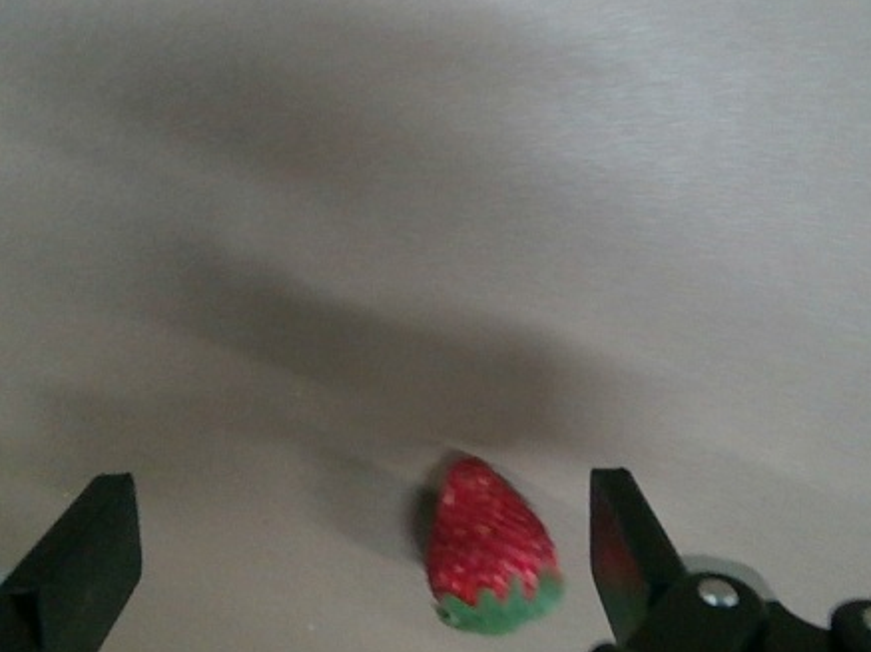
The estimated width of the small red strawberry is 28 millimeters.
